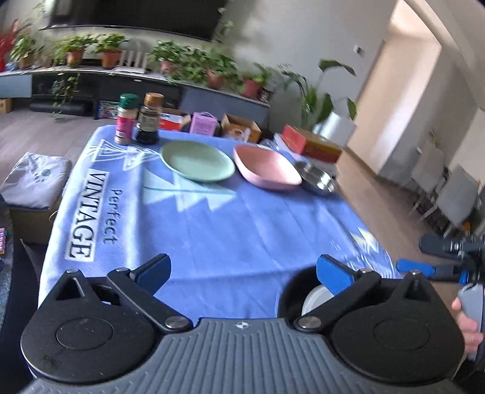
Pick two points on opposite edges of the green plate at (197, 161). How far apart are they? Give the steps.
Physical size ≈ 12.9 cm
Opposite edges: (160, 153), (234, 170)
Apparent size = √((234 - 160)² + (170 - 153)²) = 76 px
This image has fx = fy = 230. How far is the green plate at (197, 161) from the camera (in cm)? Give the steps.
Depth = focal length × physical size / apparent size = 230 × 12.9 / 76 = 39.0 cm
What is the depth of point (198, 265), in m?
0.230
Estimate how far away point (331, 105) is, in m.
1.314
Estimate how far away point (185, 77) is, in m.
1.274
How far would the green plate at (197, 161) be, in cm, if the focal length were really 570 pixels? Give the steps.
Depth = focal length × physical size / apparent size = 570 × 12.9 / 76 = 96.8 cm
